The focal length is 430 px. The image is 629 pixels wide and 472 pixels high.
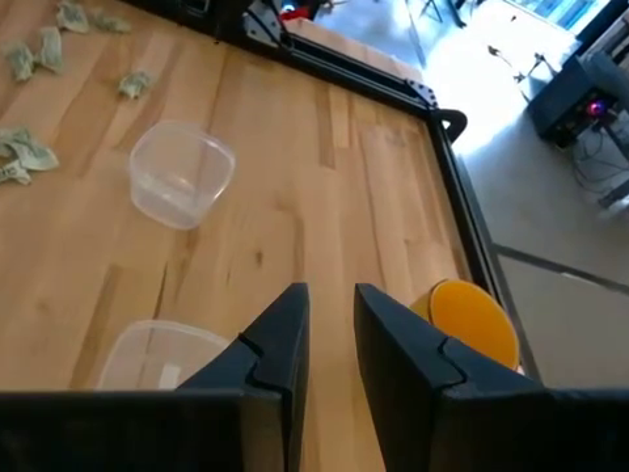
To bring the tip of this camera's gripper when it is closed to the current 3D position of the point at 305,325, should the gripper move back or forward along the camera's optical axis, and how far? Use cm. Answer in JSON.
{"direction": "back", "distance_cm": 2.4}

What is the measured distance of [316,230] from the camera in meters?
0.47

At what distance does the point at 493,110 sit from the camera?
3.22 metres

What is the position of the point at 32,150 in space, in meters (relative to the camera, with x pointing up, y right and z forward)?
(0.076, -0.249, 0.366)

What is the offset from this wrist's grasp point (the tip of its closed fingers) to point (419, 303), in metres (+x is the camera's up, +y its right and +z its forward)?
(-0.036, 0.076, 0.233)

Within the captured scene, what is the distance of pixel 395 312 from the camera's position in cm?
9.0

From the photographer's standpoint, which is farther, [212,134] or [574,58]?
[574,58]

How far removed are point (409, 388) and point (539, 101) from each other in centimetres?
387.3

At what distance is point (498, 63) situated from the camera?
389.2 centimetres

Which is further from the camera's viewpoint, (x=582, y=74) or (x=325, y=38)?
(x=582, y=74)

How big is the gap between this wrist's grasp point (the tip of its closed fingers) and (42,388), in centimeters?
26.2

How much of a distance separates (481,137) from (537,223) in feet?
2.35

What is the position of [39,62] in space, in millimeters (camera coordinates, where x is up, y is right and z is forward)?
(183, -289, 435)

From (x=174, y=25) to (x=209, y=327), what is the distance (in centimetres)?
45.2

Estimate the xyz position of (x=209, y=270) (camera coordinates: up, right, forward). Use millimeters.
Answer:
(-31, -95, 381)

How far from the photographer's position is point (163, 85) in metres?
0.50

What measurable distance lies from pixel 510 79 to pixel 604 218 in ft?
5.11

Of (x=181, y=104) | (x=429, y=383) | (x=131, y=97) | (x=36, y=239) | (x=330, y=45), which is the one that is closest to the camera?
(x=429, y=383)

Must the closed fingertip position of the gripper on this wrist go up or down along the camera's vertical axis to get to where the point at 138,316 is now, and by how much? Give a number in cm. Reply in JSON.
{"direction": "down", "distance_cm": 4.5}

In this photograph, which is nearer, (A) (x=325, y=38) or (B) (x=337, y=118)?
(B) (x=337, y=118)

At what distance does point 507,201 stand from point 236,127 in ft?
7.60

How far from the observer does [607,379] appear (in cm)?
190.4

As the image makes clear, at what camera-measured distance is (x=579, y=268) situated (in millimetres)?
2383

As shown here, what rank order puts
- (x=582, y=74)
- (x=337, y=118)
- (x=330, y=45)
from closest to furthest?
(x=337, y=118) → (x=330, y=45) → (x=582, y=74)

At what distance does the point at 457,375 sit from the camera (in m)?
0.07

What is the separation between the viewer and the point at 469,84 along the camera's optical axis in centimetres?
332.5

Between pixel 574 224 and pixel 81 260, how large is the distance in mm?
2932
